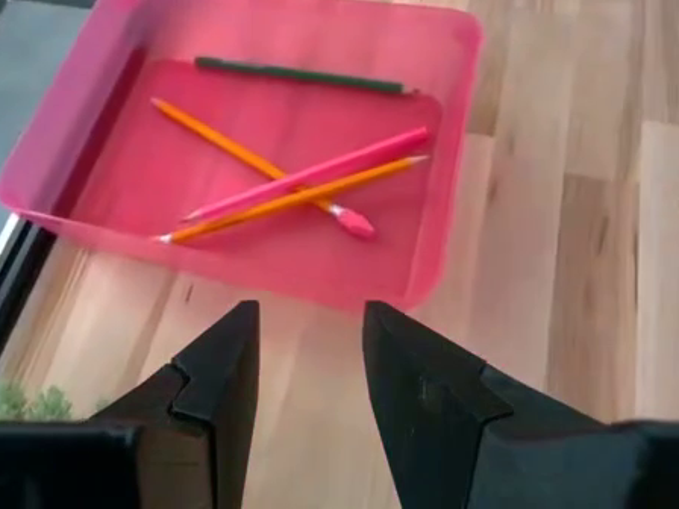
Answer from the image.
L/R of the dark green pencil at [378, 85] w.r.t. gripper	Right
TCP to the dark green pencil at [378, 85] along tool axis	27.3 cm
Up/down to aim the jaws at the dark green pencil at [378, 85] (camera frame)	Up
